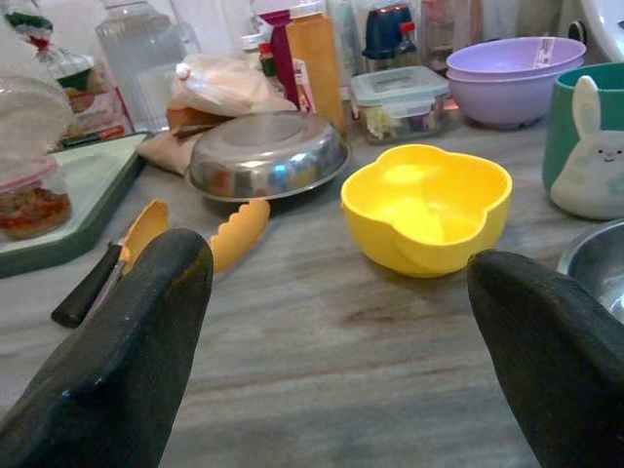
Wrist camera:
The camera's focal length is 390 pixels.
1. Could you tell me whether the yellow flower-shaped bowl would fit into a gap 5 cm wide? Reply YES or NO.
NO
2. Could you figure out which of the yellow flower-shaped bowl and the upturned steel dish is farther away? Answer in a sentence.
That's the upturned steel dish.
